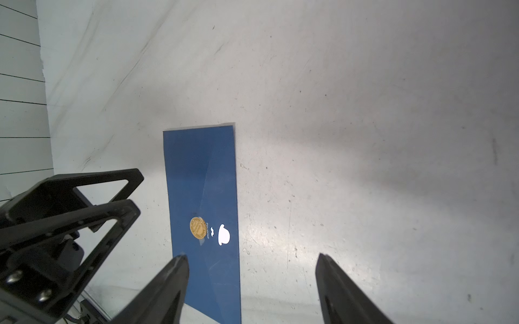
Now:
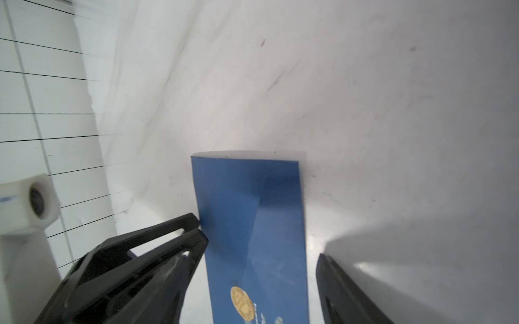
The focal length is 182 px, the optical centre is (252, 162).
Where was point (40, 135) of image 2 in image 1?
out of view
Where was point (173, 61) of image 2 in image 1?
[151, 33]
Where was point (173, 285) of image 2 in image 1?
on the gripper
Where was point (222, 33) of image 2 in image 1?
[189, 19]
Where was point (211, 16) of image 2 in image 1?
[183, 8]
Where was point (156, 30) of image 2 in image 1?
[138, 10]
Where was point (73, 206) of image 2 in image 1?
[3, 176]
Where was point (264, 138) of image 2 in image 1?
[211, 82]
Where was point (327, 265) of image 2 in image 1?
on the gripper
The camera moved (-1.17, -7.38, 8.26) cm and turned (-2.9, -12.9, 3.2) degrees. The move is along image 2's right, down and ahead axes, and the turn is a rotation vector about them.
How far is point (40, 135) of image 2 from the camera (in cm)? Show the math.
Same point in image 1: out of view, so can't triangulate
Estimated depth ≈ 43.8 cm
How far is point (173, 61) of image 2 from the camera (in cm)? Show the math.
Same point in image 1: (151, 33)
Lens distortion: small, but non-square pixels can throw off triangulation
Estimated depth ≈ 16.2 cm
